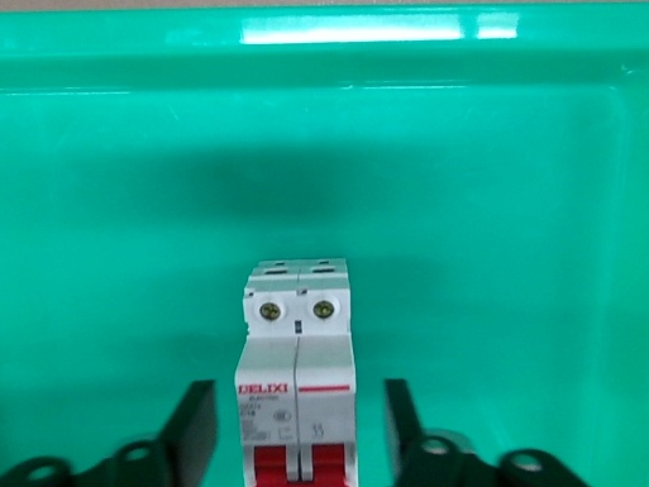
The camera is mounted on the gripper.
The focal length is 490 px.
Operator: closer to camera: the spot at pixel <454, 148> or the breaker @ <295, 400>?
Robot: breaker @ <295, 400>
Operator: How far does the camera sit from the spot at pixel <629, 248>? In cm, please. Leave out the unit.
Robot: 19.2
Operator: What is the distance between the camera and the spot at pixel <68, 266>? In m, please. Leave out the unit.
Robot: 0.204
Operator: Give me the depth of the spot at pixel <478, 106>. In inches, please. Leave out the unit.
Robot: 7.3
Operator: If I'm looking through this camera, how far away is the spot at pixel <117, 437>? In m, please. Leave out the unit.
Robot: 0.226
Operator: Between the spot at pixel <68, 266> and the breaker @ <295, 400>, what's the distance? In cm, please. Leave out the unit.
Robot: 11.9
